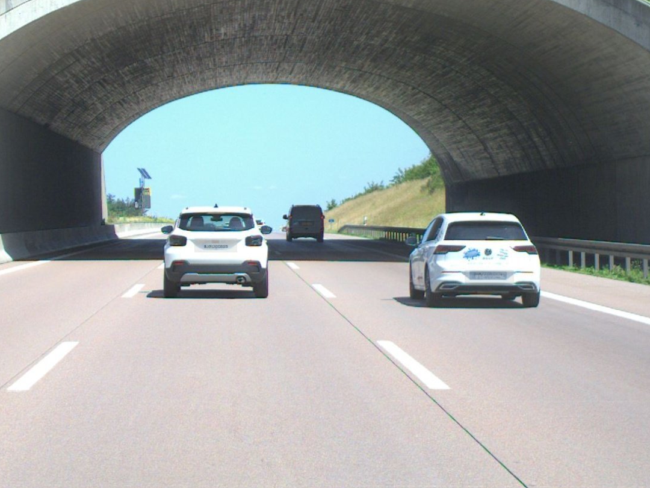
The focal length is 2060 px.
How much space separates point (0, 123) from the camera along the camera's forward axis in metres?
60.5

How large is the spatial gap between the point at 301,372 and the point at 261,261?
43.2 ft

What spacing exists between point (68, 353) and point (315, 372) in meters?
3.14

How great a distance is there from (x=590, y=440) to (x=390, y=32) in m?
65.2

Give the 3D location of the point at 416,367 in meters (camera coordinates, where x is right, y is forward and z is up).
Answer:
(0.87, 19.77, -1.17)

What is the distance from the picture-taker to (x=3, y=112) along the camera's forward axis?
201 feet

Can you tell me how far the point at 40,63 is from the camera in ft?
205

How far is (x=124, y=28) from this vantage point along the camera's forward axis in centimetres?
6613

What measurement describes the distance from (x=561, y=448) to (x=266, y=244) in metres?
19.2

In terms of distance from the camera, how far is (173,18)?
227 feet

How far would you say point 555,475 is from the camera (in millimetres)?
12010

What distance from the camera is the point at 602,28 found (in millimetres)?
57814

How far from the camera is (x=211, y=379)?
18210 millimetres

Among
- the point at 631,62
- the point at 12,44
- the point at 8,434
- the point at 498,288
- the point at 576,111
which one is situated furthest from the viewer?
the point at 576,111

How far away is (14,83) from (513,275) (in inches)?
1351

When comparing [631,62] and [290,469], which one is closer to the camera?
[290,469]

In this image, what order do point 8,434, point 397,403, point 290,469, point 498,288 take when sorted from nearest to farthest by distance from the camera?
point 290,469 → point 8,434 → point 397,403 → point 498,288

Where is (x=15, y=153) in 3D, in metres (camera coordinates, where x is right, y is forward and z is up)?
(-9.74, 64.73, 2.84)

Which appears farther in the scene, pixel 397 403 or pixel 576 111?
pixel 576 111

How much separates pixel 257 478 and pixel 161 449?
1.48 m

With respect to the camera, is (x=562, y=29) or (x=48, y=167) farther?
(x=48, y=167)

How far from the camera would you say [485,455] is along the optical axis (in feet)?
42.2

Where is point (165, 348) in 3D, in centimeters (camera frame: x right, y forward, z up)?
(-171, 2217, -112)
